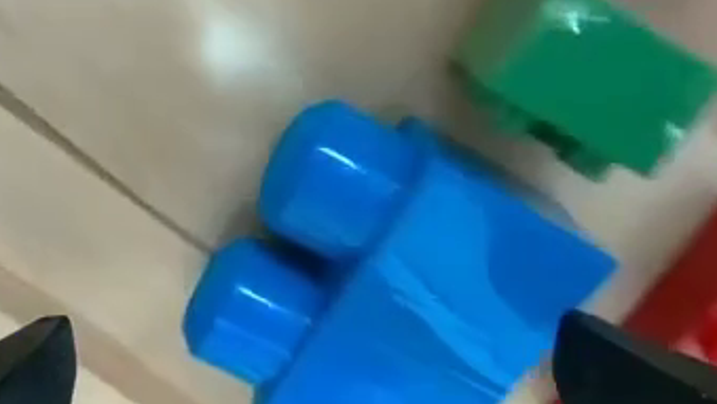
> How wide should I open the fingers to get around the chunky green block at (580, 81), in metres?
Approximately 0.024 metres.
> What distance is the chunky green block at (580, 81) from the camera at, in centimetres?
I'd say 10.7 centimetres.
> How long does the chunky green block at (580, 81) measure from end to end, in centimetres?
I make the chunky green block at (580, 81) about 4.1 centimetres.
